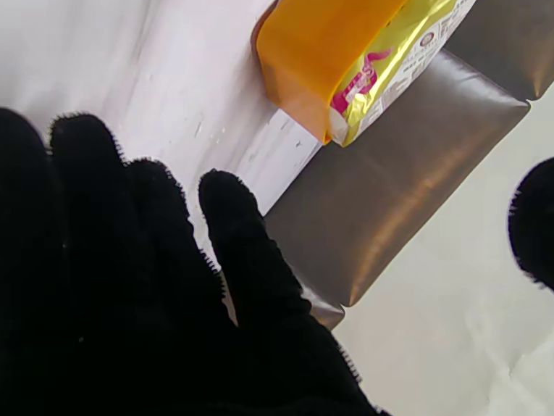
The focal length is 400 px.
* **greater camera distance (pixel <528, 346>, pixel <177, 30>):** pixel <528, 346>
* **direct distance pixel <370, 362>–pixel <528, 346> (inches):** 7.4
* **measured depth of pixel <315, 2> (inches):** 9.2
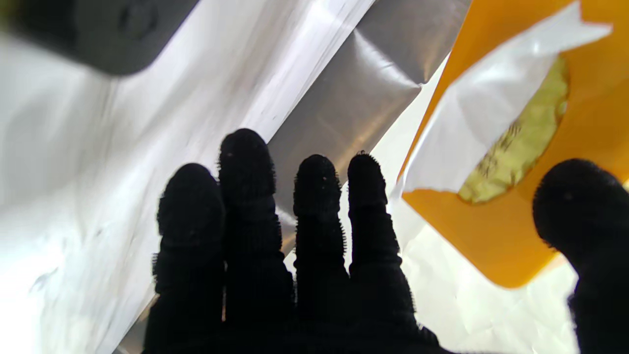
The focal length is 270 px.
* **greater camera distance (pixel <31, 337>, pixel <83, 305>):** pixel <83, 305>
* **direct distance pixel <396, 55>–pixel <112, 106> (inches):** 22.6
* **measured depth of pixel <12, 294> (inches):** 5.3
